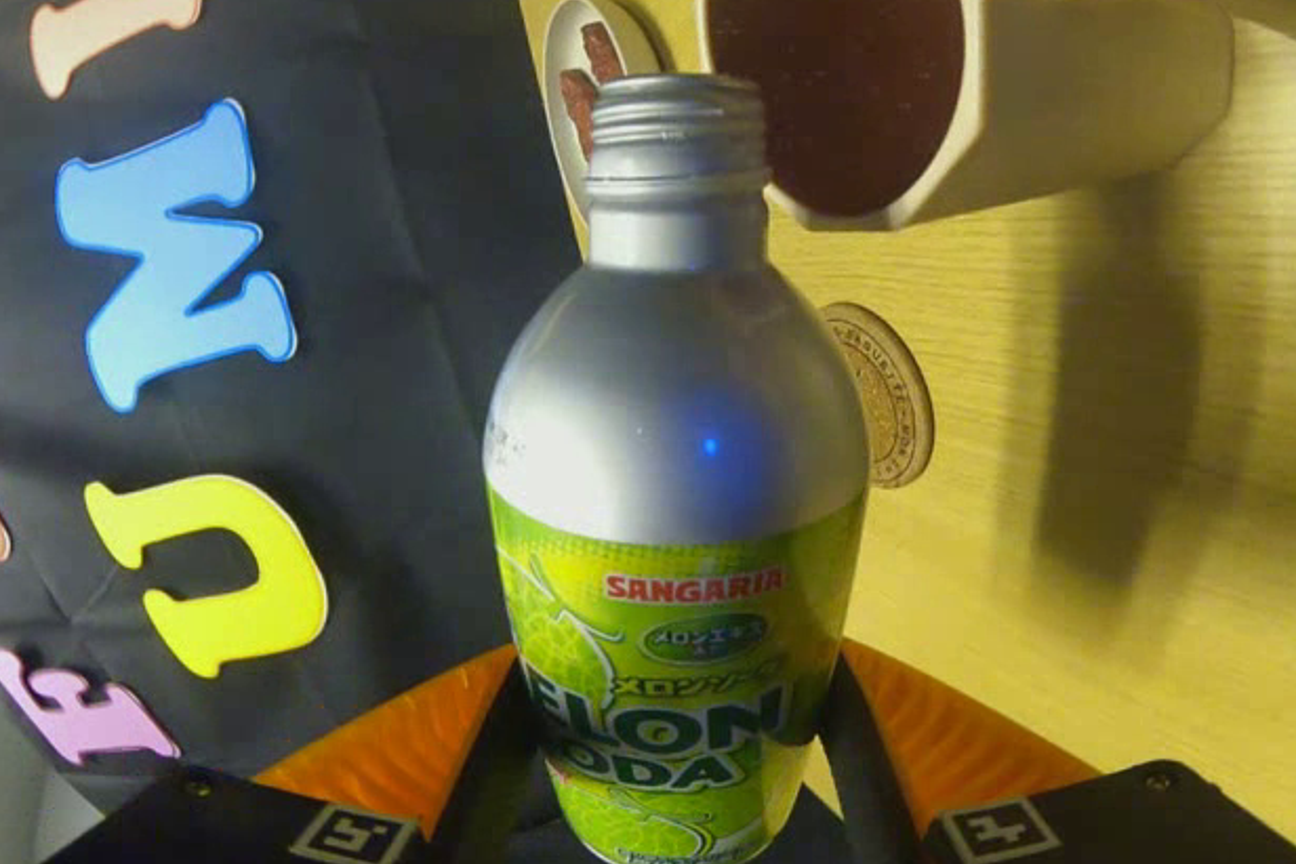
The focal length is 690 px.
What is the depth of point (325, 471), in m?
0.700
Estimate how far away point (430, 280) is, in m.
0.712
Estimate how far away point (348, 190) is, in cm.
67.5
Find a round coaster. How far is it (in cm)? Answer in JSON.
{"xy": [888, 394], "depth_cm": 29.8}
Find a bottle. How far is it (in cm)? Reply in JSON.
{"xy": [678, 524], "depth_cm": 8.6}
